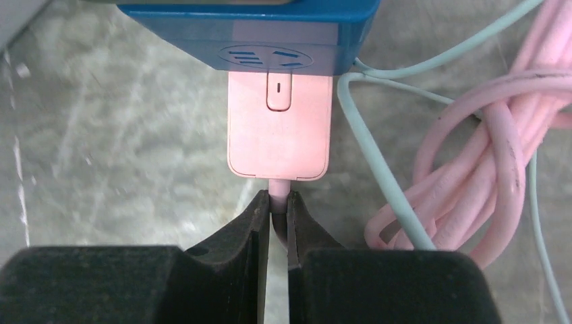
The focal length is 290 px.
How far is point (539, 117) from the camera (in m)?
0.100
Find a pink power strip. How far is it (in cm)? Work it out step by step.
Pixel: (278, 101)
Endpoints: (228, 124), (330, 128)
Size in the image = sqrt((330 - 228)**2 + (128 - 124)**2) = 102 px
True size ~ 4.2 cm
Distance = focal length * true size / size in the image = 290 * 4.2 / 102 = 11.9 cm
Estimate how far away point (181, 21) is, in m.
0.069
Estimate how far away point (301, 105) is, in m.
0.119
